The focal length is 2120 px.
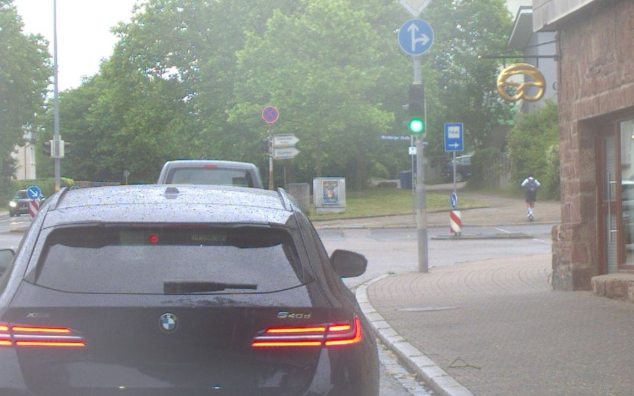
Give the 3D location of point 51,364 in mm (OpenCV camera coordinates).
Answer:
(-1080, 672, 8575)

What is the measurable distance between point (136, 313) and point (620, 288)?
51.7 ft

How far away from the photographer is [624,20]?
2381cm

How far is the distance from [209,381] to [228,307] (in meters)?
0.31

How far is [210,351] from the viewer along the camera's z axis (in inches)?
340

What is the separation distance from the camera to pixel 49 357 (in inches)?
340

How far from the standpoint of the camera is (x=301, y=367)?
28.4 ft

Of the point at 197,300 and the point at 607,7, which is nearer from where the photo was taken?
the point at 197,300

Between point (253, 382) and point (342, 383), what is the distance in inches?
14.6

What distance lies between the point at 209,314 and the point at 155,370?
1.04 ft

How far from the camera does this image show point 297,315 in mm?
8632

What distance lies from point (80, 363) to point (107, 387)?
0.52ft

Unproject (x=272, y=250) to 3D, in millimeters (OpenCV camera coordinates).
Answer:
(-183, 213, 8713)

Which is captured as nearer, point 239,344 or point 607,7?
point 239,344

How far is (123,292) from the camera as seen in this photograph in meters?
8.67

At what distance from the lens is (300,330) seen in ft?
28.6

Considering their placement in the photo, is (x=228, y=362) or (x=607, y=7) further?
(x=607, y=7)

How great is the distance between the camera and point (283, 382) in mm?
8670

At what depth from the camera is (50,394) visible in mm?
8644

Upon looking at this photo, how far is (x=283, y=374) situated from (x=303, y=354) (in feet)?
0.38

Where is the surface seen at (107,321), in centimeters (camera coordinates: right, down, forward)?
(-86, 50, 862)
